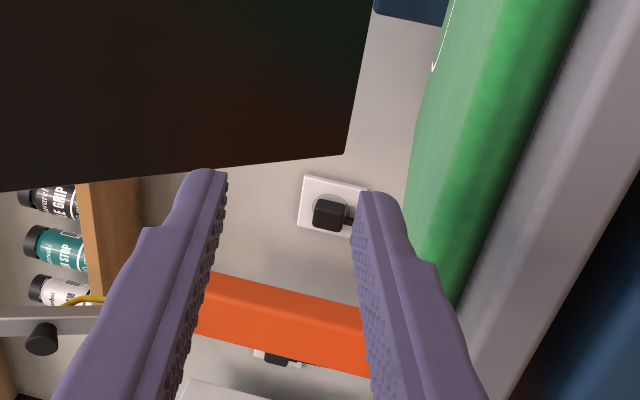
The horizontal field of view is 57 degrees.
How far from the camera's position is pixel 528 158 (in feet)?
0.552

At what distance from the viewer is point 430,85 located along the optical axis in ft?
1.216

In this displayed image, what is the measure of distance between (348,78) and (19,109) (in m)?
0.226

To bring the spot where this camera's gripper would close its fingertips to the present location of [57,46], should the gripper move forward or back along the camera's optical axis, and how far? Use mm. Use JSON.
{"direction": "forward", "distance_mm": 182}

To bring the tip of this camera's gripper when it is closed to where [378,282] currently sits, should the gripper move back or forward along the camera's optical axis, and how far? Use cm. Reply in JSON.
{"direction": "back", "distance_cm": 4.4}

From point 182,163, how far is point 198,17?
11.2 centimetres

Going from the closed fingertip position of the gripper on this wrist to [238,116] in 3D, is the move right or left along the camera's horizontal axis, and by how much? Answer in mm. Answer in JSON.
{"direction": "left", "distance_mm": 51}

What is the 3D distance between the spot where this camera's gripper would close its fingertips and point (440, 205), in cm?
5.3

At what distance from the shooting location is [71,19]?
34.3cm

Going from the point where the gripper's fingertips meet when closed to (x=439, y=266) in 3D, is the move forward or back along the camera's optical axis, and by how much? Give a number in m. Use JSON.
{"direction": "forward", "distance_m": 0.034}

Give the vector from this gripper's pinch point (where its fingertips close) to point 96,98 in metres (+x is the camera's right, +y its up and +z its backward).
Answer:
(-0.136, 0.068, -0.211)

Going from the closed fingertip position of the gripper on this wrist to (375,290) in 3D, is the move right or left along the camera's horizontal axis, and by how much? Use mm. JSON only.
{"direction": "right", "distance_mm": 20}

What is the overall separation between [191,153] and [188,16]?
4.09 inches

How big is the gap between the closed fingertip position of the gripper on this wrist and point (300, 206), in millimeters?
603

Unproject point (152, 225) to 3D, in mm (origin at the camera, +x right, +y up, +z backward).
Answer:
(-245, -37, -859)

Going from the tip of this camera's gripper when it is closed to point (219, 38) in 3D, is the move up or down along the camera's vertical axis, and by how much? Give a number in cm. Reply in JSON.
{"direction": "up", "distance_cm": 10.8}

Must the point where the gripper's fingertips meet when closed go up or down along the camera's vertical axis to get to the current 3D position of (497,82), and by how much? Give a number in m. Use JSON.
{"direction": "up", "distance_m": 0.034}

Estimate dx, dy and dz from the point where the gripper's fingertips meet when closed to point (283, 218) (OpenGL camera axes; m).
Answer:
(-0.041, -0.023, -0.632)

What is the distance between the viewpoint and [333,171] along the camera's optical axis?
739 mm

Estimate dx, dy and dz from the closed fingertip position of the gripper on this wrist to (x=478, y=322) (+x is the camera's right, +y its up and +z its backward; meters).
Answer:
(0.058, -0.036, -0.014)
